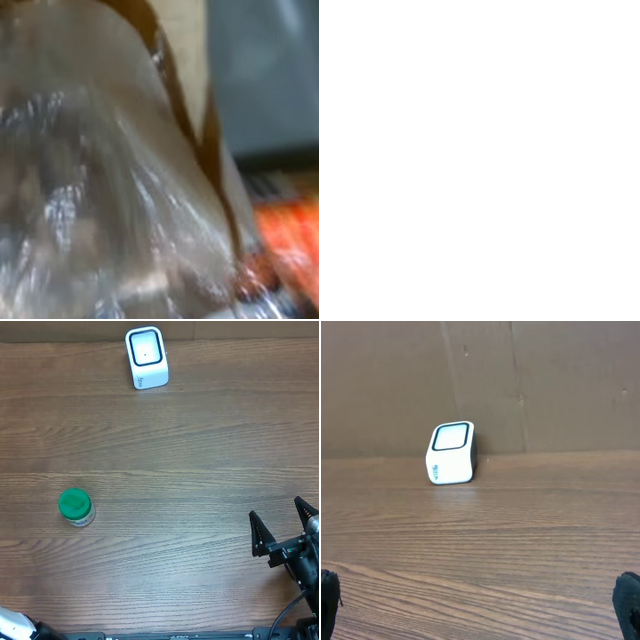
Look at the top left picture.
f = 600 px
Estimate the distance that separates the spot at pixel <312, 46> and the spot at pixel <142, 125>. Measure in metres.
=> 0.071 m
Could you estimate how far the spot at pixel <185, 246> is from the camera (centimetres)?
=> Estimated at 13.7 cm.
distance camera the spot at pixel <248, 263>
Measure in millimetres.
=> Roughly 145 mm from the viewpoint.
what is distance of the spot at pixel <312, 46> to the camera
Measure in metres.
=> 0.178 m.
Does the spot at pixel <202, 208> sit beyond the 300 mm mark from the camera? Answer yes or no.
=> No.
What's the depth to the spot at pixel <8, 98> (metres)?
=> Around 0.128 m.
